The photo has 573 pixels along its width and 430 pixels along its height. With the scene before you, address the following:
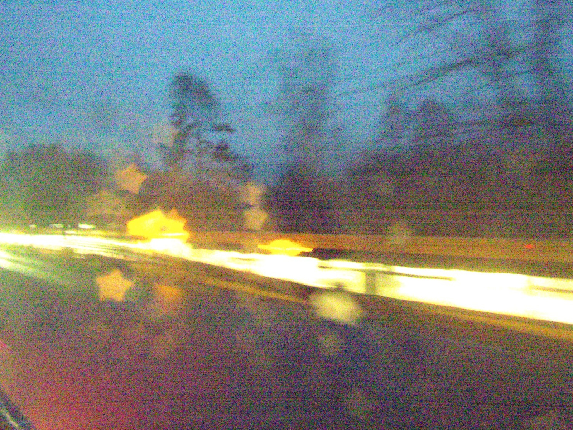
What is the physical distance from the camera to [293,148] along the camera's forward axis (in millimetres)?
33876

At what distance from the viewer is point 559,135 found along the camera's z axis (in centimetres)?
1700

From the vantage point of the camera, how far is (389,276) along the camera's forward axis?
11518 millimetres

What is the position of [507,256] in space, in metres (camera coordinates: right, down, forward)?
(5.80, 1.07, 9.53)

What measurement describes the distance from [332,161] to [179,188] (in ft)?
95.3

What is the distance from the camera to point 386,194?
35.2 m

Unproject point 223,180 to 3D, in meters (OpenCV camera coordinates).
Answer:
(-7.34, -3.96, 41.44)

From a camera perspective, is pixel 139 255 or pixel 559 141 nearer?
pixel 139 255

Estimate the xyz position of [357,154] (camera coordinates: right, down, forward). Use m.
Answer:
(12.67, -10.47, 63.75)

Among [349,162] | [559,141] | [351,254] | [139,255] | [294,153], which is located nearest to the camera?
[139,255]

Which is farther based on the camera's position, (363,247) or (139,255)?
(363,247)

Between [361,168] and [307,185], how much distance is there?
30.8 metres

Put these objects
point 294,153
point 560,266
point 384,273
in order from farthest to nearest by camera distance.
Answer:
point 294,153 > point 384,273 > point 560,266

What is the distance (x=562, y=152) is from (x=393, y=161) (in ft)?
61.9

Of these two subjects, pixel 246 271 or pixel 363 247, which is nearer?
pixel 363 247

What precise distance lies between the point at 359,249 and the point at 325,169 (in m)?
19.4

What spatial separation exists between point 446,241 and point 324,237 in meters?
4.26

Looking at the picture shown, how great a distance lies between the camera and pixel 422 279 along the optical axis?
11017mm

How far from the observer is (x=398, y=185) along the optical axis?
116 ft

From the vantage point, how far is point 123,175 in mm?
60292

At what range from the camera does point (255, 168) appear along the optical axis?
42112 mm

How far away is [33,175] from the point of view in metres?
76.3

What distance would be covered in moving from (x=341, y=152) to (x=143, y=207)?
38.0 meters
